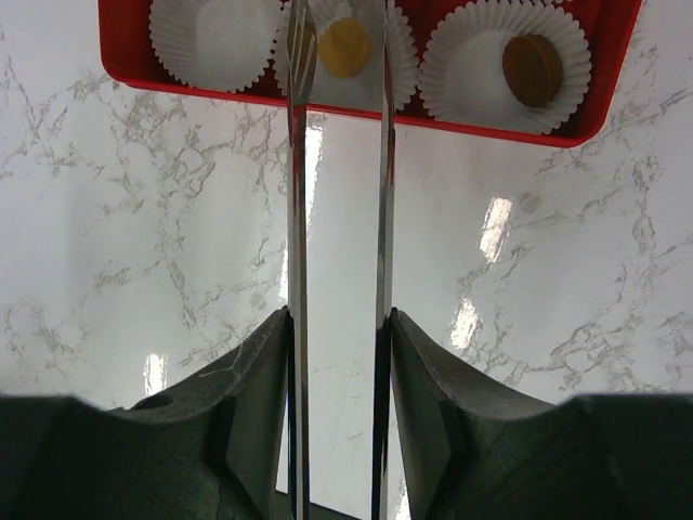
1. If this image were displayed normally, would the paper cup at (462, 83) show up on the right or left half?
Right.
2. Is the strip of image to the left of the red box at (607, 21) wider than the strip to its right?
Yes.
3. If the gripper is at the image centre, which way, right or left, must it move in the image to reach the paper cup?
Right.
